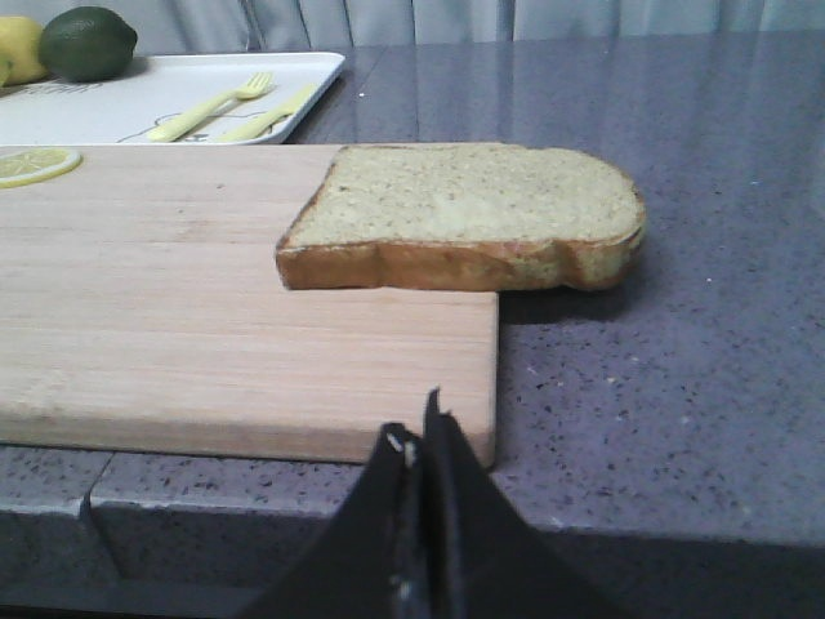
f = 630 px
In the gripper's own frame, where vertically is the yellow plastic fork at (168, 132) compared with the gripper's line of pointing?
up by 2.0 centimetres
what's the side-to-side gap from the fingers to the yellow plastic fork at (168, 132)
left by 17.6 centimetres
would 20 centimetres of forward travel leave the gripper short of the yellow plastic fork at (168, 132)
yes
